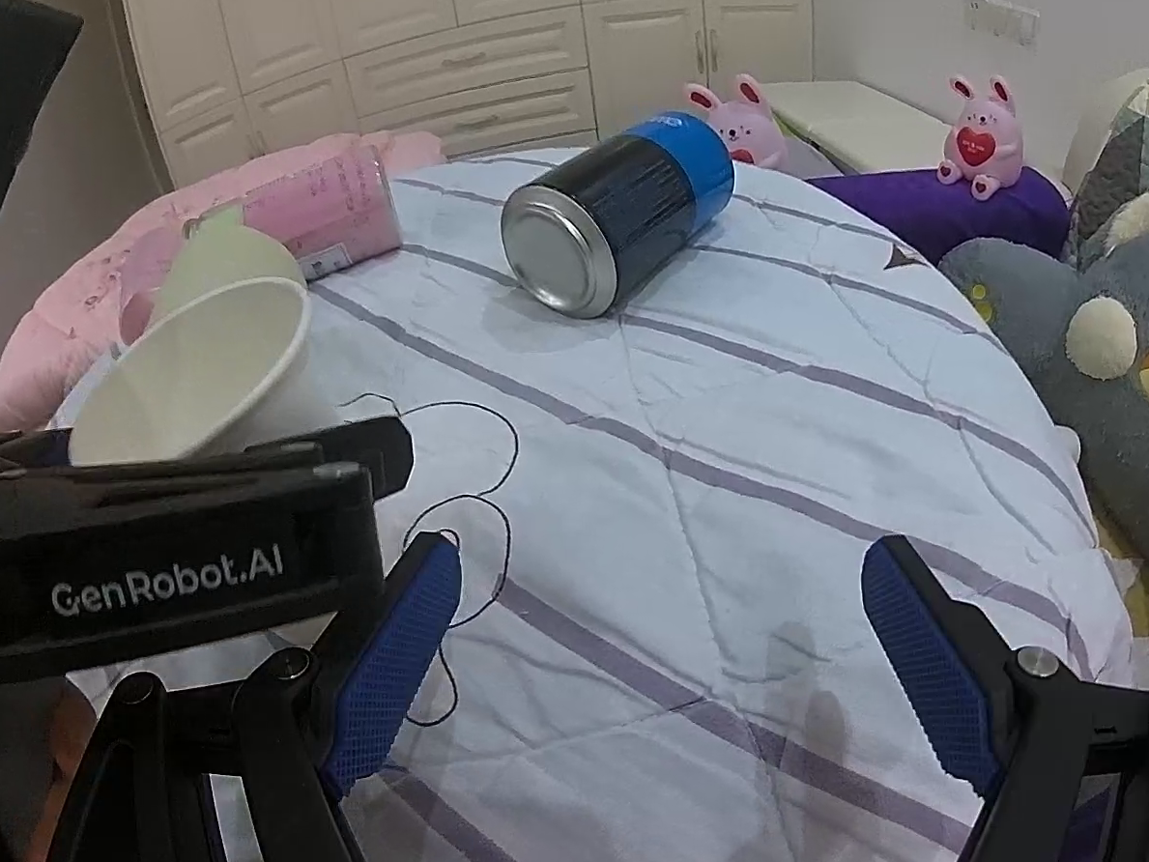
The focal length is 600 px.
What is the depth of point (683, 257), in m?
0.29
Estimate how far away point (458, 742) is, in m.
0.12
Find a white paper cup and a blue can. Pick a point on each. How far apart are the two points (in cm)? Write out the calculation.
White paper cup: pixel (220, 366), depth ≈ 12.3 cm
Blue can: pixel (585, 236), depth ≈ 22.8 cm
Gap in the image plane ≈ 10.0 cm
Depth gap = 22.8 − 12.3 = 10.5 cm
Straight-line distance = √(gap in the image plane² + depth gap²) = √(10.0² + 10.5²) = 14.5 cm
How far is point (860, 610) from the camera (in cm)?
14.2
